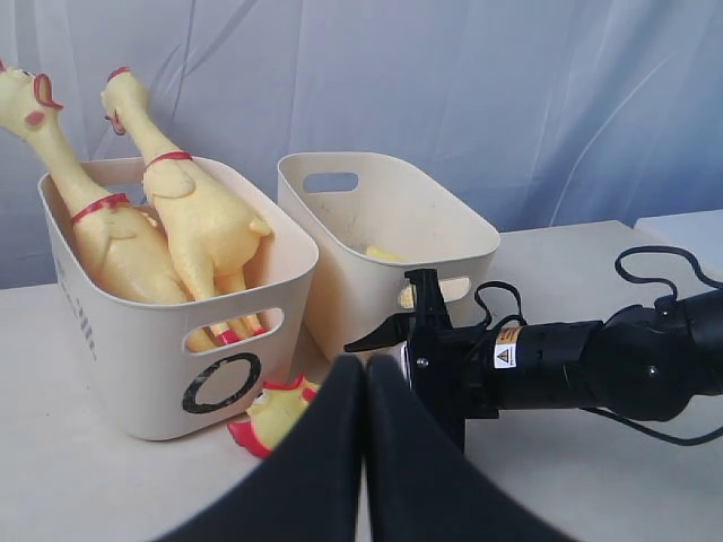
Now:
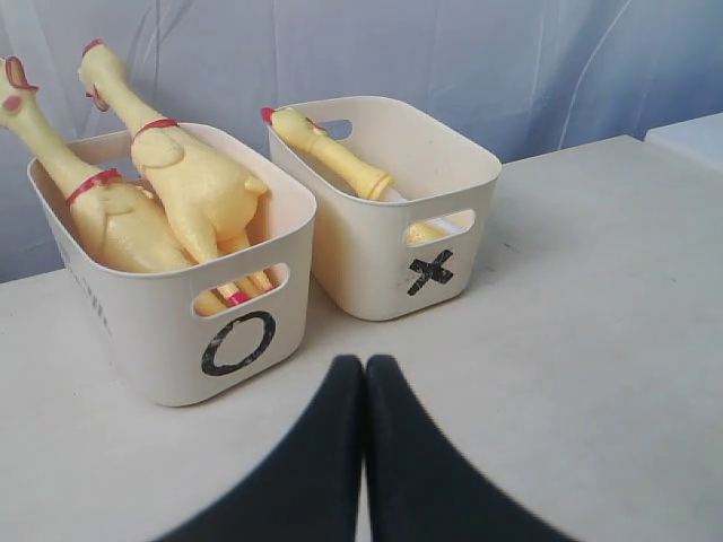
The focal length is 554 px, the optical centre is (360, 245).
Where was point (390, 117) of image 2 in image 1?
[396, 176]
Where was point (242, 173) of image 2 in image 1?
[248, 213]
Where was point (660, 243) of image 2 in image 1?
hidden
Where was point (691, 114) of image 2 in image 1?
[680, 208]
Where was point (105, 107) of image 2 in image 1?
[122, 132]
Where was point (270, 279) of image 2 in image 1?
[261, 323]
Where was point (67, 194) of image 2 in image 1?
[73, 213]
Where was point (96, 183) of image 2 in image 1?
[104, 205]
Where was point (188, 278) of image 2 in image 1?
[184, 314]
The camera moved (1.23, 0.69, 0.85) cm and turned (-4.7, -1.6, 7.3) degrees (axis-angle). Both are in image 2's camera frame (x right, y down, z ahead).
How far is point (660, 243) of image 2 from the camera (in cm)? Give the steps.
Match in image 1: hidden, so can't triangulate
Depth ≈ 70.3 cm
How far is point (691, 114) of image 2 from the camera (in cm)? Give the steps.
Match in image 1: (680, 208)
Lens distortion: small
Corrected for the turn = (680, 208) rotated by (4.7, 1.6, -7.3) degrees = (694, 118)
Parallax in y = 118 - 114 = 4 px, too small to triangulate
Depth ≈ 124.0 cm
